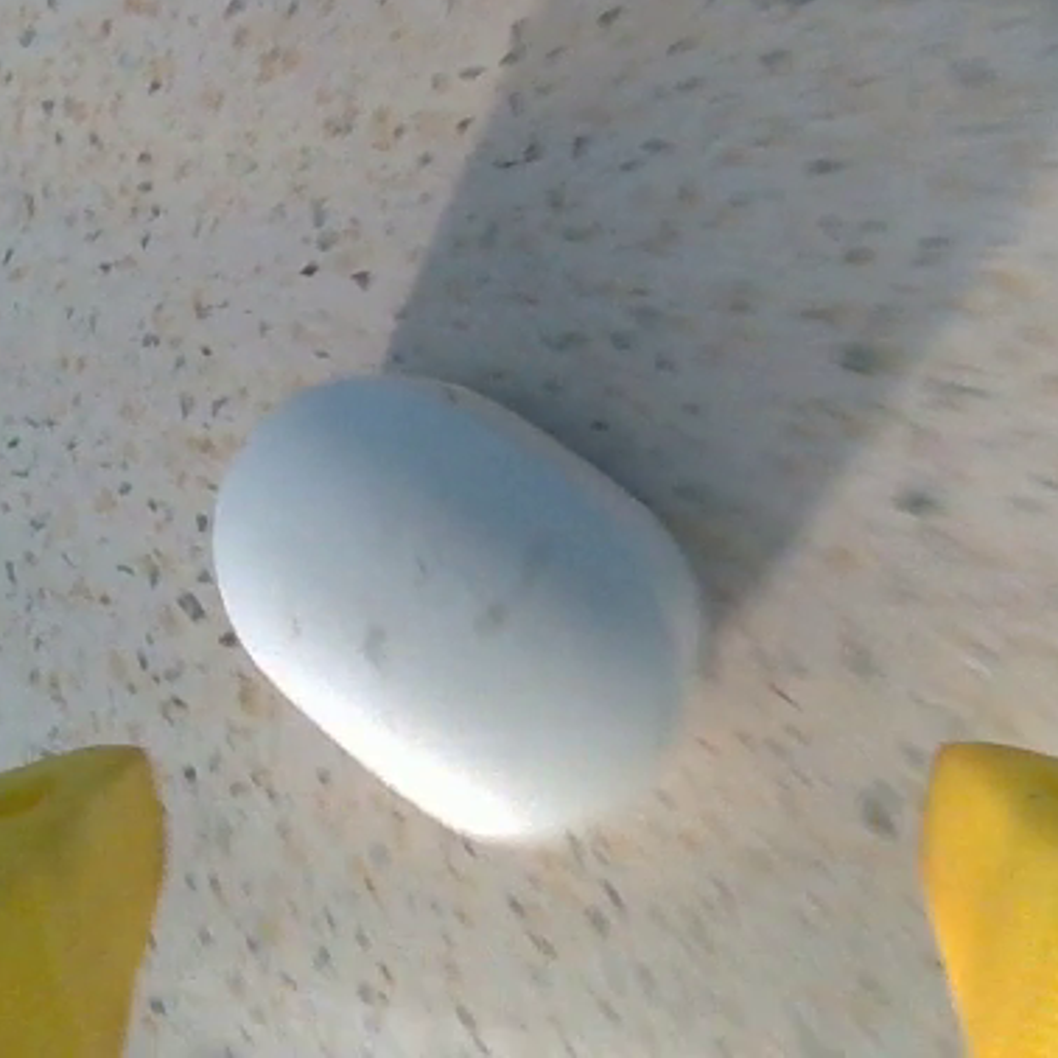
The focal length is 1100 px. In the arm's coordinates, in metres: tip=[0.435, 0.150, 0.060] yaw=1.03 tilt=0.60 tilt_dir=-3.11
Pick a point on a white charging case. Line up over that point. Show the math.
White charging case: pixel (452, 597)
Spot straight below the gripper: (611, 740)
Error right in the image: about -0.017 m
Error up in the image: about 0.014 m
Image right, in the arm's axes = (cos(yaw), sin(yaw)) = (cos(1.03), sin(1.03)) = (0.515, 0.857)
Image up, in the arm's axes = (-sin(yaw), cos(yaw)) = (-0.857, 0.515)
Move = error right * image right + error up * image up = -0.017 * (0.515, 0.857) + 0.014 * (-0.857, 0.515) = (-0.021, -0.007) m
New position = tip + move = (0.435, 0.150) + (-0.021, -0.007) = (0.414, 0.143) m
Length of the move = sqrt((-0.021)^2 + (-0.007)^2) = 0.022 m
Lined up to begin with (within 0.02 m)? 0.022 >= 0.02, so no
